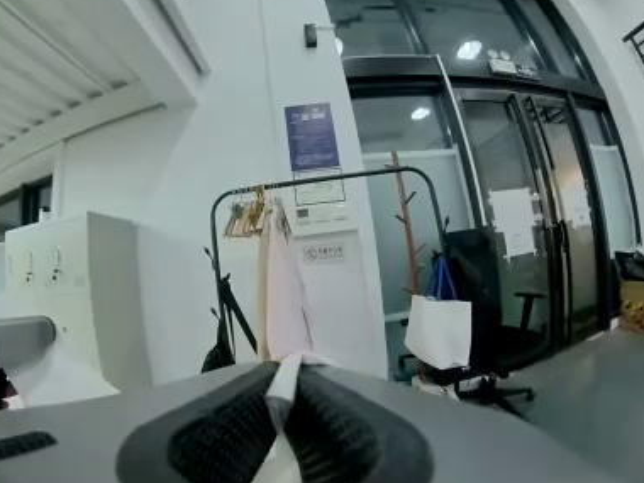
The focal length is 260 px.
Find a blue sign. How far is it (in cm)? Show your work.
Location: (312, 138)
Opposite edges: (289, 140), (335, 134)
Apparent size = √((335 − 289)² + (140 − 134)²) = 46 px
Real size ≈ 29.3 cm
Depth = focal length × real size / apparent size = 260 × 29.3 / 46 = 165.6 cm
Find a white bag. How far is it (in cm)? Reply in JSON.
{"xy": [439, 327], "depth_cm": 95.6}
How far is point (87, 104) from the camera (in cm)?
166.1
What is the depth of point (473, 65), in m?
1.765
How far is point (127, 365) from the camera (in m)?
1.354
